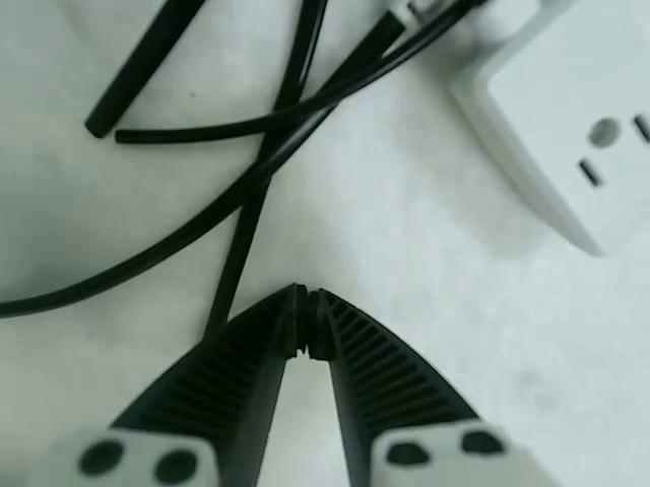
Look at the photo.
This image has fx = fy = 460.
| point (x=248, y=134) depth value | 11.1 centimetres. |
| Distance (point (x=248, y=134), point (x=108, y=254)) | 5.3 centimetres. |
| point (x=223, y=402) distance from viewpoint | 8.5 centimetres. |
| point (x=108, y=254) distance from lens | 12.7 centimetres. |
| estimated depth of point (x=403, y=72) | 11.1 centimetres. |
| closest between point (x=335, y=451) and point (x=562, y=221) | Point (x=562, y=221). |
